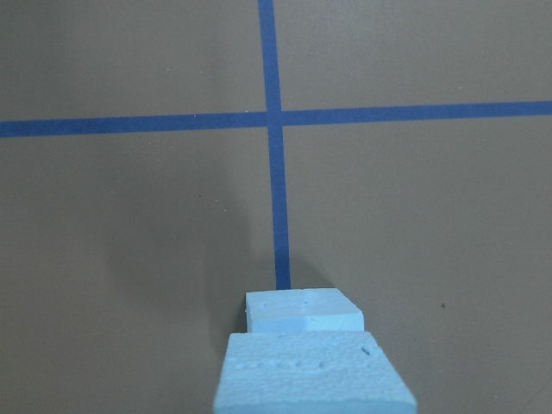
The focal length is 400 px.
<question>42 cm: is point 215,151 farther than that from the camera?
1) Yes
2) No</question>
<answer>2</answer>
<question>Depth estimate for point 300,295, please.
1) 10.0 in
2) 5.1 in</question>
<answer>1</answer>
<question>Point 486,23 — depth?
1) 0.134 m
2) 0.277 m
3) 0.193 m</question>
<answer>2</answer>
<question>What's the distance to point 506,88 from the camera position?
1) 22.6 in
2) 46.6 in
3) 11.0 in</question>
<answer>3</answer>
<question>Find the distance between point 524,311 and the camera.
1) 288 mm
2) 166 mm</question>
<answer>1</answer>
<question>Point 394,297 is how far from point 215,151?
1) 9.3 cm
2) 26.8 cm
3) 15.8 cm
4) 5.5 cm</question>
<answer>3</answer>
